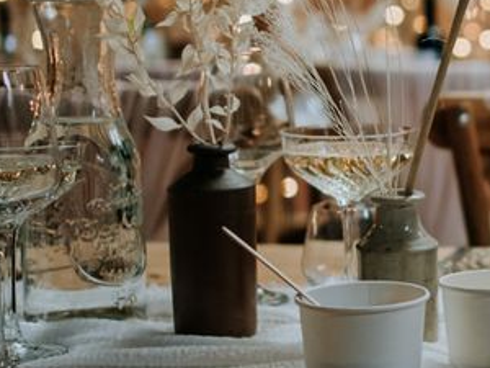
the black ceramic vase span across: 0.07m
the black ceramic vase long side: 0.15m
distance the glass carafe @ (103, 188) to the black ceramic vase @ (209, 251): 0.13m
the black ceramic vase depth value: 1.50m
